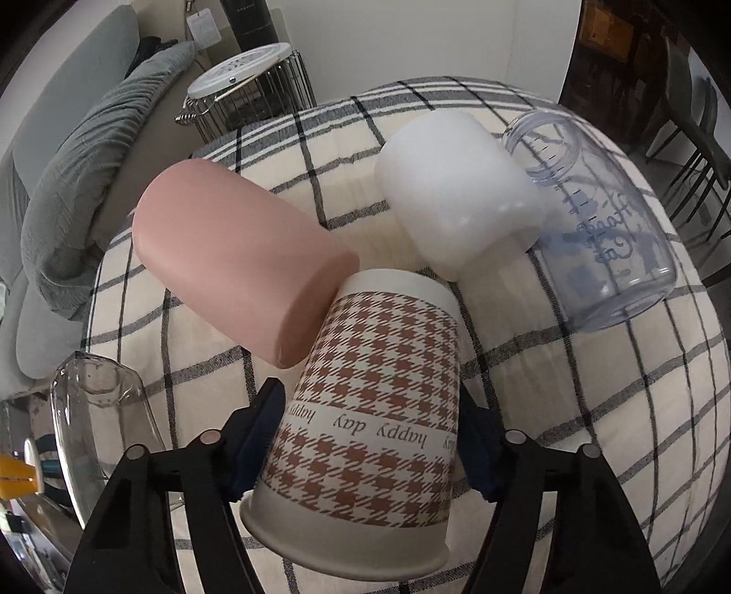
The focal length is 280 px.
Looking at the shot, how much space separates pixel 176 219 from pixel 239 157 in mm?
154

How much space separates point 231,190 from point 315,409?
0.326ft

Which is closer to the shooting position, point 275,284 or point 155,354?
point 275,284

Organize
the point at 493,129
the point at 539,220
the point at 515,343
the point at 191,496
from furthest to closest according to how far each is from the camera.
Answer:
1. the point at 493,129
2. the point at 515,343
3. the point at 539,220
4. the point at 191,496

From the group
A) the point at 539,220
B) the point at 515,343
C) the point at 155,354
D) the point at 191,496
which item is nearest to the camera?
the point at 191,496

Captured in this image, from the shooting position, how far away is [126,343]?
0.157 meters

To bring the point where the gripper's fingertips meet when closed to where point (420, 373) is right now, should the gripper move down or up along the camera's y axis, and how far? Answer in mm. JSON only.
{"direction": "up", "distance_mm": 17}

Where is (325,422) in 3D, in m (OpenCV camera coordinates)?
(-0.009, 0.029, 0.069)

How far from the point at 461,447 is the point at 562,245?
0.465ft

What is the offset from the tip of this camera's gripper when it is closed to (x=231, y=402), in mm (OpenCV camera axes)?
(-69, 15, 4)

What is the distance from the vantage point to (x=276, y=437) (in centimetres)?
7.8

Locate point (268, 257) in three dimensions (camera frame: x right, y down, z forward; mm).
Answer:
(-33, -19, 95)

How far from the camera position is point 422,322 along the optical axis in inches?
3.42

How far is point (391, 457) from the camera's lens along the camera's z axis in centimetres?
6.3

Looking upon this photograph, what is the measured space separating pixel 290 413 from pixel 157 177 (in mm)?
132

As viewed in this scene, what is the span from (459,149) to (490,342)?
3.64 inches

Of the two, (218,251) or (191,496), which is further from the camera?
(218,251)

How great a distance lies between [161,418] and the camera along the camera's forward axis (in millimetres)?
134

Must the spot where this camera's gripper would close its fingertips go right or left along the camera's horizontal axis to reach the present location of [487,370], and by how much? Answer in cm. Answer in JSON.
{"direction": "right", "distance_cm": 6.2}

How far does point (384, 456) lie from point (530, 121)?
183 millimetres

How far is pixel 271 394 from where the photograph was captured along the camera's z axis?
0.094 m

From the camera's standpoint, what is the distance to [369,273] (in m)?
0.099

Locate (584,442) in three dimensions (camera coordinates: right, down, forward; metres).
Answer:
(0.119, 0.070, 0.101)

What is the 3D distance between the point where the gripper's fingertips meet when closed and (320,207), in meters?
0.113

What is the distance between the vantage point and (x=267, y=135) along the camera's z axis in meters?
0.216

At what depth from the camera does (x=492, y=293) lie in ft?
0.453

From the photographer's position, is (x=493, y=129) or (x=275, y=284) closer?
(x=275, y=284)
